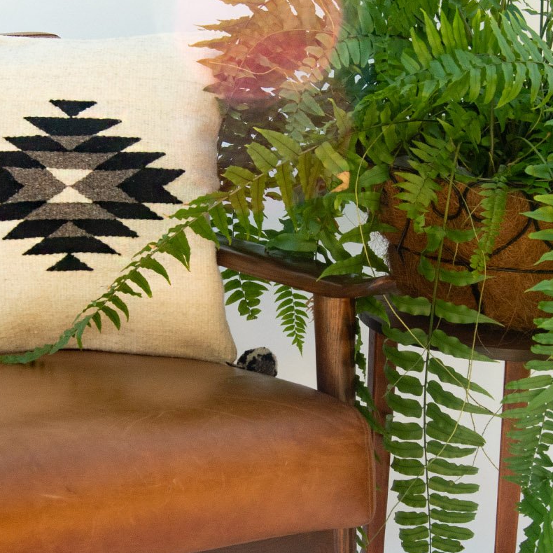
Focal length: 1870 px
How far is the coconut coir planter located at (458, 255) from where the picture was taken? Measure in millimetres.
2019 millimetres
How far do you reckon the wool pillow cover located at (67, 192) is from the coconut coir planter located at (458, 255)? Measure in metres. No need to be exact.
0.47 metres
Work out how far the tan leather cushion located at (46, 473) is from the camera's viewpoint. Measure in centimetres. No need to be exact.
183 centimetres
